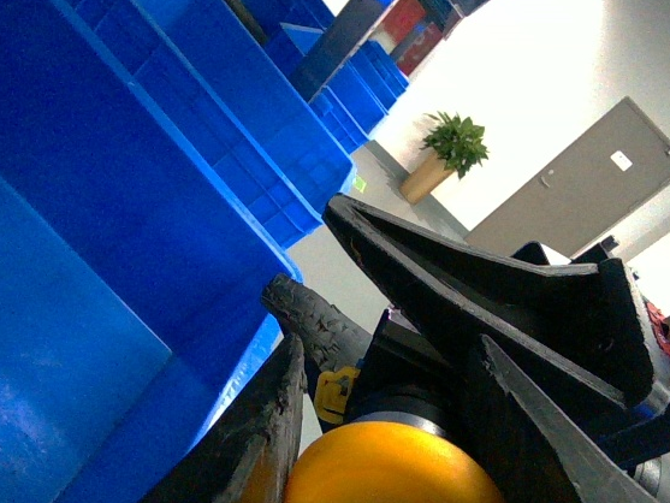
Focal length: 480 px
Measured from the camera, point (309, 57) is 0.936 metres away.
Measured from the camera, the yellow button seen at (390, 479) is 0.074 metres away.
Measured from the camera, point (197, 270) is 0.456 metres away.
Measured from the camera, point (276, 145) is 0.842 metres away.
Measured from the camera, point (102, 231) is 0.453 metres away.
Measured from the camera, point (558, 453) is 0.066 metres away.
Checking point (355, 348) against point (635, 384), the one with less depth is point (635, 384).
